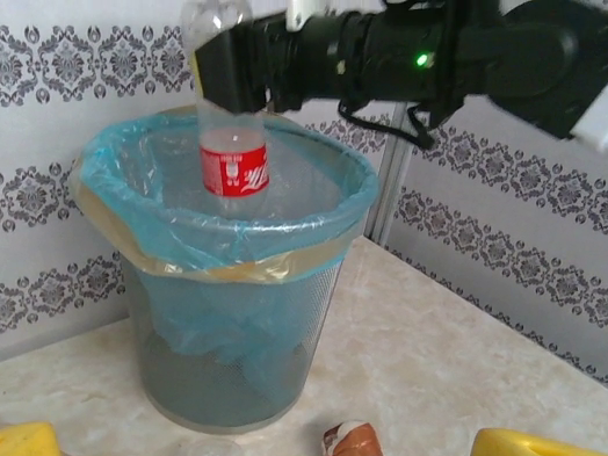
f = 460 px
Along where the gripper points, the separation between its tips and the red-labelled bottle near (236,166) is 35 centimeters.
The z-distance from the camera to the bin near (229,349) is 44 centimeters.
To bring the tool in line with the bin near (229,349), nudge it left.
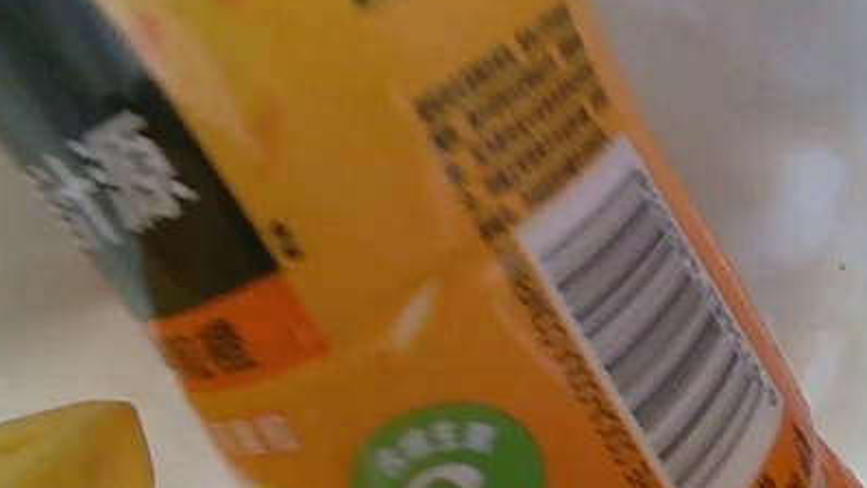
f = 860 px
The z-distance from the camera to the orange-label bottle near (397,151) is 7 centimeters.
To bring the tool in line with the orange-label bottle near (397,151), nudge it left.
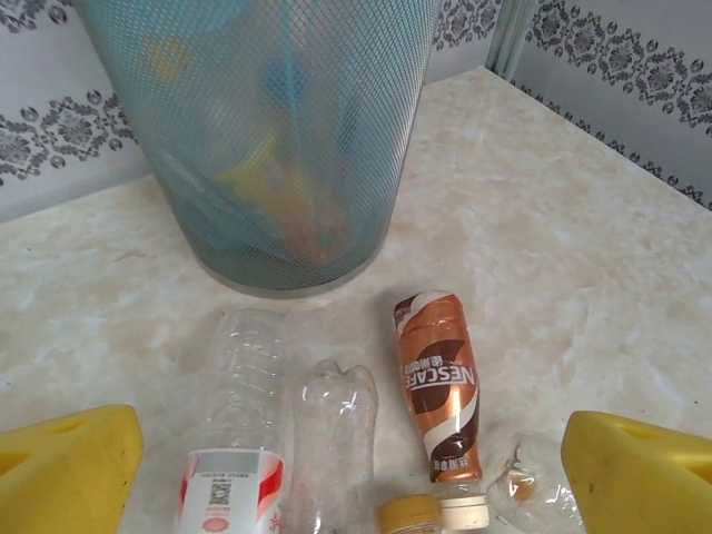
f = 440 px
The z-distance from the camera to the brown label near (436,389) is 31 centimeters.
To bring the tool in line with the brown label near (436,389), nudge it right.
